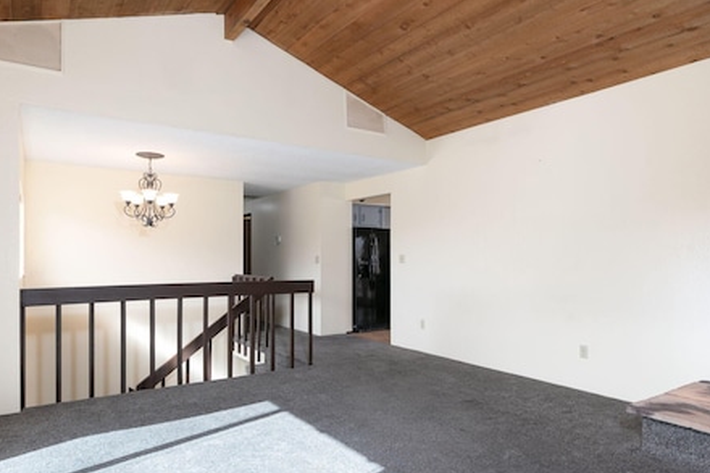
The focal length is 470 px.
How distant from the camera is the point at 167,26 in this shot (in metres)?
4.01

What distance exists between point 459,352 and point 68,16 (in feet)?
15.9

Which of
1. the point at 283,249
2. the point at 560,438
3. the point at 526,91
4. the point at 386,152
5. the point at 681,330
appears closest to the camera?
the point at 560,438

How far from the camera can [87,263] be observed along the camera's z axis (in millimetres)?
5665

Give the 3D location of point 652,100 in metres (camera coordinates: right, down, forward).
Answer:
(2.30, -1.05, 3.80)

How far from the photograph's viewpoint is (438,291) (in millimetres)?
5613

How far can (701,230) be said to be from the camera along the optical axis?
11.6ft

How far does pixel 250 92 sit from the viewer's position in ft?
14.5

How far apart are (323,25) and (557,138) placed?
236cm

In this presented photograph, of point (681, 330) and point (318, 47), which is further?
point (318, 47)

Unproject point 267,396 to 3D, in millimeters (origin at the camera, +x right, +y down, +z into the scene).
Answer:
(-745, 1344, 3839)

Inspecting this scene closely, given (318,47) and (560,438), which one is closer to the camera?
(560,438)

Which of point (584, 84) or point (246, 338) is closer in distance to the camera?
point (584, 84)

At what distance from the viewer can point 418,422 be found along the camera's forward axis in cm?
329

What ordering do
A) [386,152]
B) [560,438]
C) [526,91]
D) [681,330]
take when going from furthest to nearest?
[386,152] → [526,91] → [681,330] → [560,438]

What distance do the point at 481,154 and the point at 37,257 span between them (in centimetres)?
523

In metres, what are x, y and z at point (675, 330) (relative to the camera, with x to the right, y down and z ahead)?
(2.42, 0.72, 3.65)

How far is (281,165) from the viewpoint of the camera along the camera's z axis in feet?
18.6

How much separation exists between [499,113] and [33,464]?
475cm

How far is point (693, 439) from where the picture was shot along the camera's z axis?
2647 millimetres

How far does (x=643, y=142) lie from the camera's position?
3.86 m

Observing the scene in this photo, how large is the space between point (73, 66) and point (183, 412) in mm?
2786

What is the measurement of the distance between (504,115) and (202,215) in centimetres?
419
